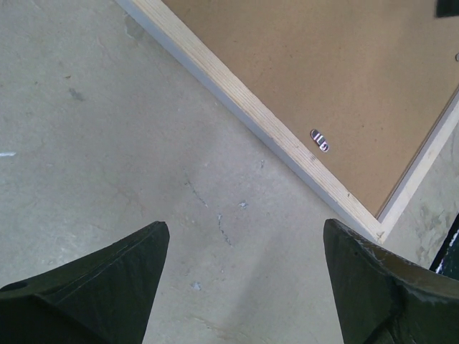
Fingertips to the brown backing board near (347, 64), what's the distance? Approximately 183 mm.
